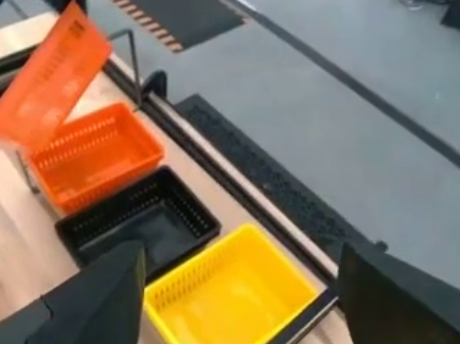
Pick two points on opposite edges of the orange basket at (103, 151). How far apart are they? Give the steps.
Actual size: about 16.1 cm
Edge pixels: (41, 185), (143, 126)
Size in pixels = sqrt((143 - 41)^2 + (185 - 126)^2) = 118 px
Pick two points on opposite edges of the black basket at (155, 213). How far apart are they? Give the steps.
Actual size: about 16.5 cm
Edge pixels: (79, 264), (198, 202)
Size in pixels = sqrt((198 - 79)^2 + (264 - 202)^2) = 134 px
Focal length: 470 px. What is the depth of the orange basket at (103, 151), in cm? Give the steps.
Distance from the camera = focal length * actual size / size in pixels = 470 * 16.1 / 118 = 64.1 cm
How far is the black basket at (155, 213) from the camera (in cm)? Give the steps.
Distance from the camera = focal length * actual size / size in pixels = 470 * 16.5 / 134 = 57.9 cm
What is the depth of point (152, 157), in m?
0.592
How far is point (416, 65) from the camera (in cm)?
243.3
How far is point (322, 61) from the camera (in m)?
2.398
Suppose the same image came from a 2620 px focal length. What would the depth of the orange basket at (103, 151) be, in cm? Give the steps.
Distance from the camera = focal length * actual size / size in pixels = 2620 * 16.1 / 118 = 357.5 cm
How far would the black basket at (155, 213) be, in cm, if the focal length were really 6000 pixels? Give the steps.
Distance from the camera = focal length * actual size / size in pixels = 6000 * 16.5 / 134 = 738.8 cm
